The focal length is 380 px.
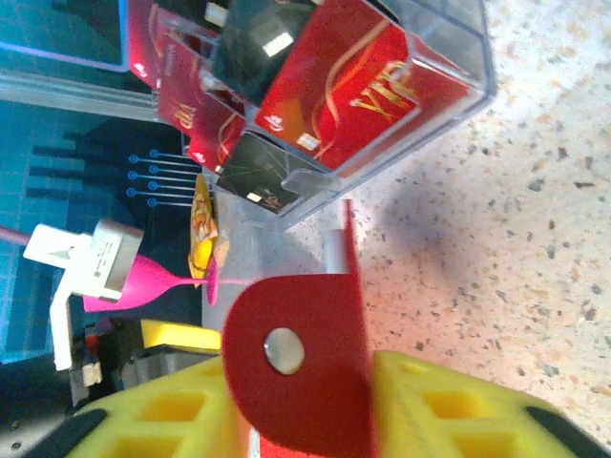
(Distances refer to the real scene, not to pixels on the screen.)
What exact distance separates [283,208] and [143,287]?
0.328 meters

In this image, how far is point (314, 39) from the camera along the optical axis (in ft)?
0.406

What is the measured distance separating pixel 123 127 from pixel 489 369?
829 millimetres

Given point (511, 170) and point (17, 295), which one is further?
point (17, 295)

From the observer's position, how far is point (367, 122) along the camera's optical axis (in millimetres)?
150

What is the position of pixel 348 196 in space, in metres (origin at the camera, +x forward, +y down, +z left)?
(0.195, -0.019, -0.022)

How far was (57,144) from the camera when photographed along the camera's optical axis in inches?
27.74

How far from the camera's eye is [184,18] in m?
0.175

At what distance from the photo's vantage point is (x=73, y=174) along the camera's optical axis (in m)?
0.699

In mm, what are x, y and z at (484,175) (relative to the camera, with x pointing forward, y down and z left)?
(116, -18, -55)

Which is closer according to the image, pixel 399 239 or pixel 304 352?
pixel 304 352

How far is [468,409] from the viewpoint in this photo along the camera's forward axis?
0.235 feet

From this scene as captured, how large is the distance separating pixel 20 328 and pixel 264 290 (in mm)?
702

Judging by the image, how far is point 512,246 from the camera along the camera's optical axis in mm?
106

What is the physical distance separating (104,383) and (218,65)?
0.180 m

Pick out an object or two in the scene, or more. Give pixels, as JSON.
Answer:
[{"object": "clear tray", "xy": [458, 39]}]

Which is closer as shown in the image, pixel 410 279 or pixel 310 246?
pixel 410 279

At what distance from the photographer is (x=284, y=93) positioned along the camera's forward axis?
0.153 metres
